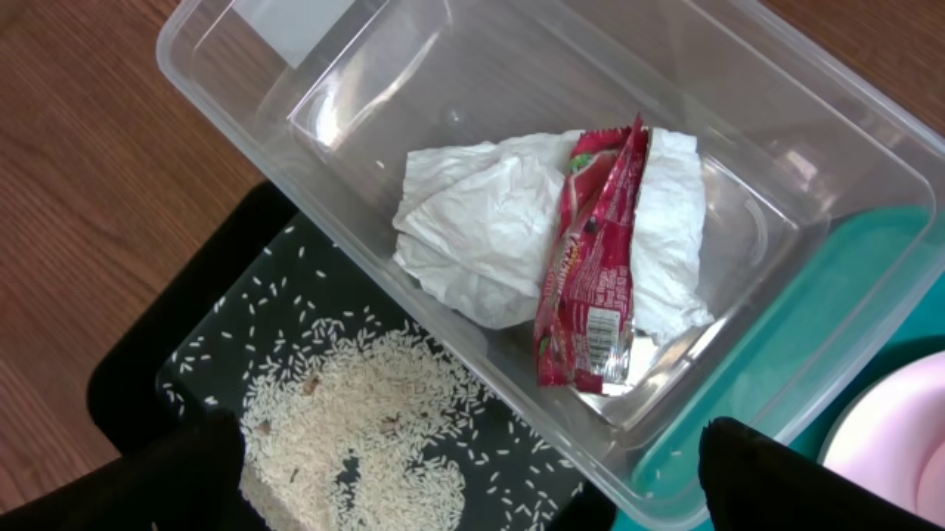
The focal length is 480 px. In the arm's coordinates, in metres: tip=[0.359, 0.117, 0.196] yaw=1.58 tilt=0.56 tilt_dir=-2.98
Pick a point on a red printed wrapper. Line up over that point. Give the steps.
Red printed wrapper: at (585, 304)
Going straight down, the gripper lands at: (495, 374)
Error right in the image ≈ 0.042 m
Error up in the image ≈ 0.030 m
Image right, in the arm's axes = (cos(yaw), sin(yaw)) = (cos(1.58), sin(1.58)) = (-0.009, 1.000)
Image up, in the arm's axes = (-sin(yaw), cos(yaw)) = (-1.000, -0.009)
Move = error right * image right + error up * image up = 0.042 * (-0.009, 1.000) + 0.030 * (-1.000, -0.009) = (-0.030, 0.042) m
New position = tip + move = (0.359, 0.117) + (-0.030, 0.042) = (0.329, 0.159) m
Length of the move = sqrt((-0.030)^2 + 0.042^2) = 0.052 m
Already lined up (within 0.02 m)? 0.052 >= 0.02, so no
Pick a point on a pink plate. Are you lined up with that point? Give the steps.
Pink plate: at (883, 449)
Going straight down, the gripper lands at: (495, 374)
Error right in the image ≈ 0.205 m
Error up in the image ≈ -0.047 m
Image right, in the arm's axes = (cos(yaw), sin(yaw)) = (cos(1.58), sin(1.58)) = (-0.009, 1.000)
Image up, in the arm's axes = (-sin(yaw), cos(yaw)) = (-1.000, -0.009)
Move = error right * image right + error up * image up = 0.205 * (-0.009, 1.000) + (-0.047) * (-1.000, -0.009) = (0.045, 0.205) m
New position = tip + move = (0.359, 0.117) + (0.045, 0.205) = (0.404, 0.322) m
Length of the move = sqrt(0.045^2 + 0.205^2) = 0.210 m
Lined up (within 0.02 m)? 0.210 >= 0.02, so no
